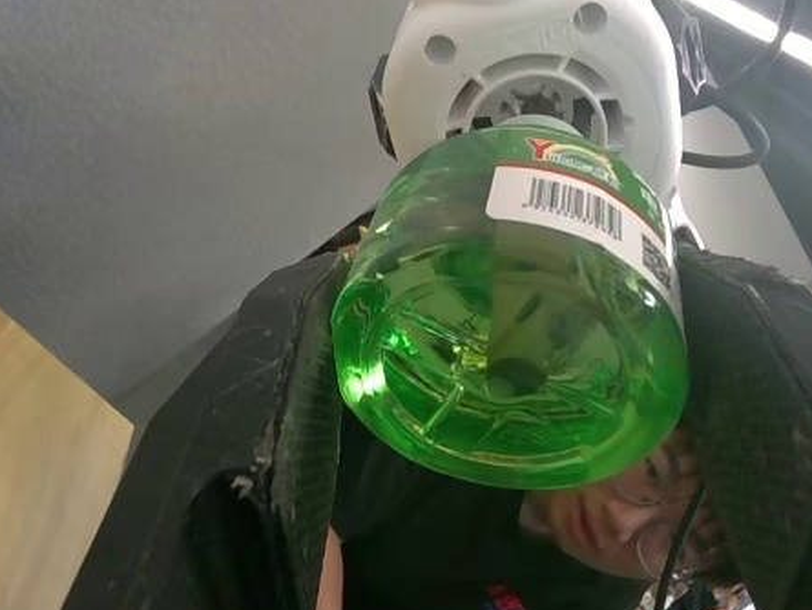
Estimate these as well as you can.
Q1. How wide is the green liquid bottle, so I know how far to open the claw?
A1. Roughly 1.6 inches.

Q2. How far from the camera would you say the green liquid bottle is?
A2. Roughly 3.3 inches.

